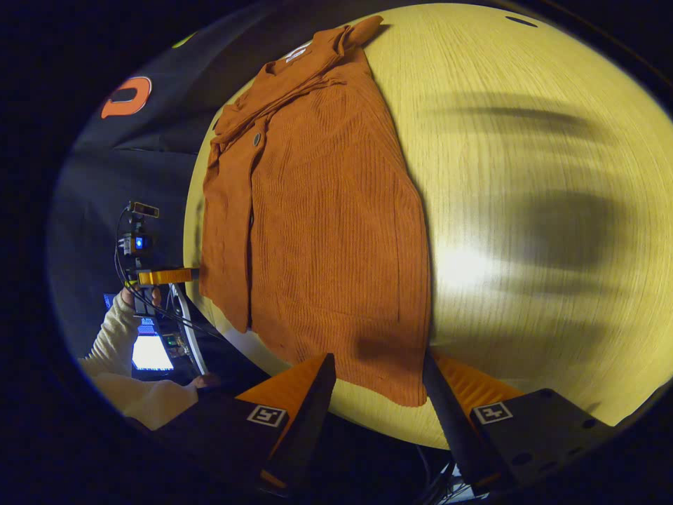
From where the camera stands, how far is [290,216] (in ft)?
0.68

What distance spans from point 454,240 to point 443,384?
92mm

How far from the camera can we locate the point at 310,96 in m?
0.21

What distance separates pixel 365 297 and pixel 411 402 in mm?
101

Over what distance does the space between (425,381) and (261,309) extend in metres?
0.20

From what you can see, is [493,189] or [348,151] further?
[348,151]

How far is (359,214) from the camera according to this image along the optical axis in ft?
0.51

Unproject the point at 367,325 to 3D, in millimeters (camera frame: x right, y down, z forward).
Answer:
(21, 58, 150)

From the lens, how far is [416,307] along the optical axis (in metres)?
0.13

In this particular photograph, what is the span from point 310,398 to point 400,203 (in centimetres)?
13.5

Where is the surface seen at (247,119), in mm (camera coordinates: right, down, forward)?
(-152, -231, 273)

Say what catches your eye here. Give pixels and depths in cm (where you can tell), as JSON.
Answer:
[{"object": "table", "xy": [559, 210], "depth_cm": 7.4}, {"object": "garment", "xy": [322, 210], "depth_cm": 18.1}, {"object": "lit screen", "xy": [151, 352]}, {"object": "sleeve", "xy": [228, 224], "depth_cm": 31.2}, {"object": "hem", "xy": [385, 386], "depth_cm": 14.2}]

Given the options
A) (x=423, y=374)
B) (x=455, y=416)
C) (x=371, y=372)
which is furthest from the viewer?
(x=371, y=372)

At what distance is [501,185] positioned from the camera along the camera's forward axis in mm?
97

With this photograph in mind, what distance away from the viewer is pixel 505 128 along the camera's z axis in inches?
3.52

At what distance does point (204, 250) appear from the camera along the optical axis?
1.365 feet

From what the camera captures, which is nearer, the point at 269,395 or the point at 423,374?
the point at 269,395

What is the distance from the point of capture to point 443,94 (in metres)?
0.12
